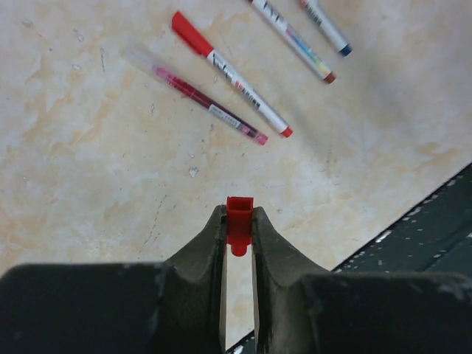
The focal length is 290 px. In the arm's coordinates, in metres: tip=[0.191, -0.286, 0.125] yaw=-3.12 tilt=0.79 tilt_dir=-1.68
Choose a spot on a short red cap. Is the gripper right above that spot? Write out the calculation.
Short red cap: pixel (240, 214)
Going straight down, the gripper lands at: (241, 214)
Gap right in the picture: about -0.003 m
Gap up in the picture: about 0.003 m
Picture right, in the arm's axes = (cos(yaw), sin(yaw)) = (cos(-3.12), sin(-3.12)) = (-1.000, -0.022)
Picture up, in the arm's axes = (-sin(yaw), cos(yaw)) = (0.022, -1.000)
Move = gap right * picture right + gap up * picture up = -0.003 * (-1.000, -0.022) + 0.003 * (0.022, -1.000) = (0.003, -0.003) m
New position = tip + move = (0.191, -0.286) + (0.003, -0.003) = (0.194, -0.289) m
Distance to move = sqrt(0.003^2 + (-0.003)^2) = 0.004 m
Lined up (within 0.02 m)? 0.004 < 0.02, so yes
